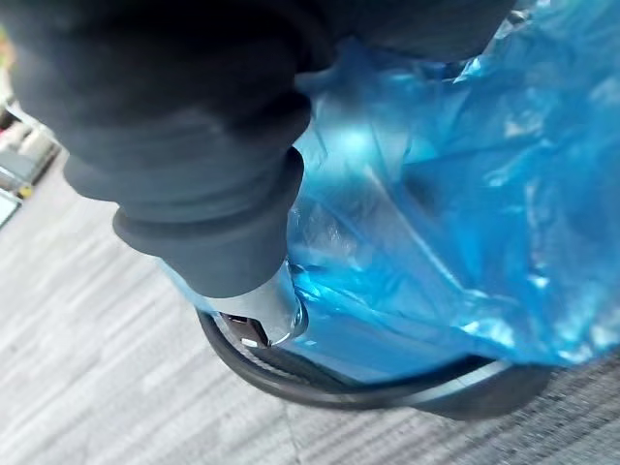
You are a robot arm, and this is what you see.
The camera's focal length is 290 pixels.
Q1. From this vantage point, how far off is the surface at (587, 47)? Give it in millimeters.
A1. around 84 mm

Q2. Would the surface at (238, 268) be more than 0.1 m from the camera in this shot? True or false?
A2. false

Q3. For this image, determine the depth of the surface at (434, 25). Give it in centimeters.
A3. around 7.3 cm

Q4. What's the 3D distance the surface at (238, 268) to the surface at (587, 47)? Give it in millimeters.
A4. around 121 mm

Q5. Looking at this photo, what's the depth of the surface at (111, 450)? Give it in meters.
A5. around 0.702 m

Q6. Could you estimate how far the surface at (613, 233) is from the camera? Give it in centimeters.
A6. around 8.3 cm

